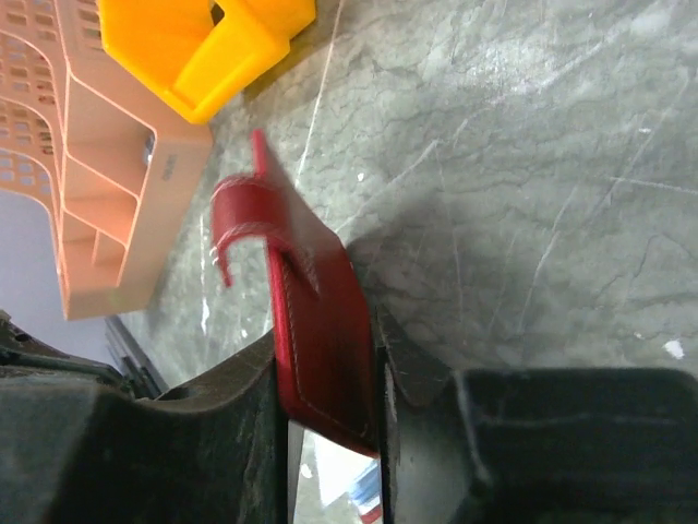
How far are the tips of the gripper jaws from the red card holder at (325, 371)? Roughly 3.7 centimeters.
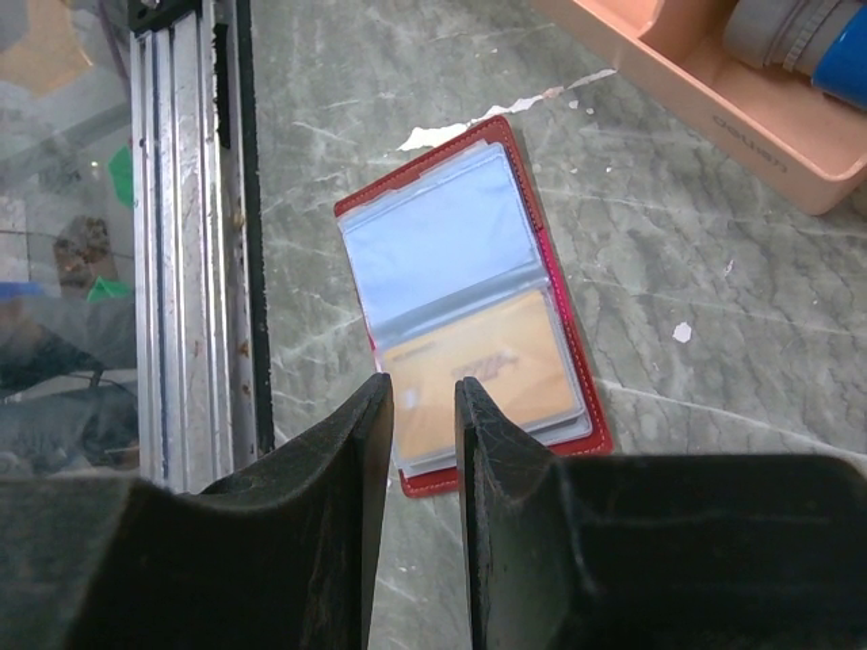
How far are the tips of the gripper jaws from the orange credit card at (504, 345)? Roughly 9.1 centimeters.
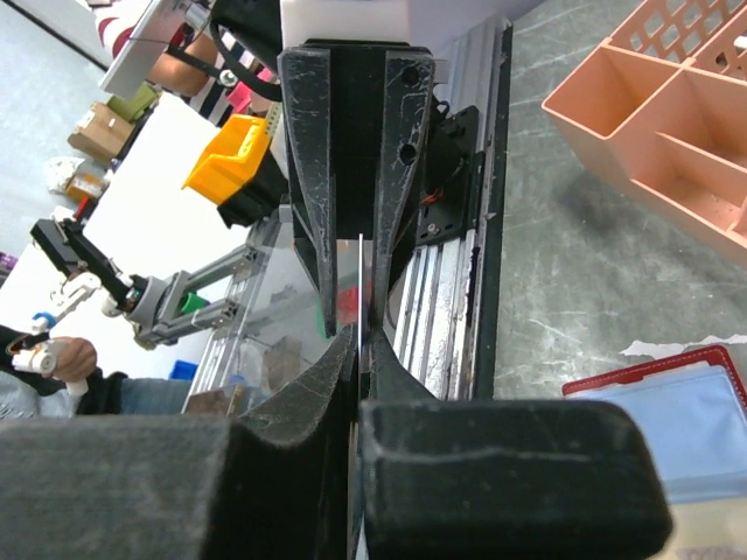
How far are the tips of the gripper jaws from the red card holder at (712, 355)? Roughly 24.1 centimeters.
